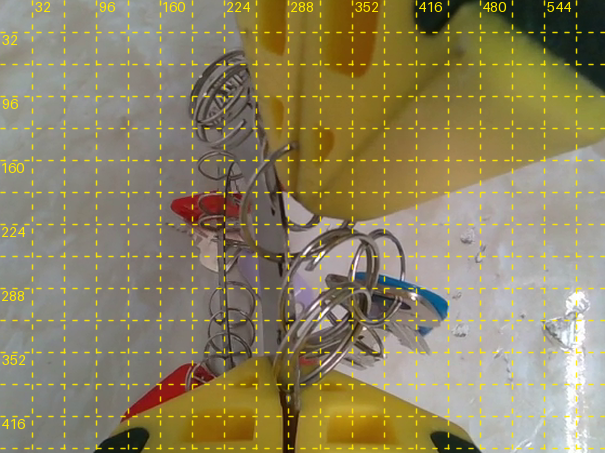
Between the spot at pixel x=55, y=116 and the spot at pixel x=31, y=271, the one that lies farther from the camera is the spot at pixel x=55, y=116.
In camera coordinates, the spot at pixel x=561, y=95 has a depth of 4.4 cm.
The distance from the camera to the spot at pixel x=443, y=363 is 18.9 cm.
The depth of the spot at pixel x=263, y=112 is 7.0 cm.
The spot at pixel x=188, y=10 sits 31.3 cm from the camera.
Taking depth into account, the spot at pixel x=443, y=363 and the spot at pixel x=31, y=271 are 22.0 cm apart.
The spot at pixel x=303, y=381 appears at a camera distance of 8.0 cm.
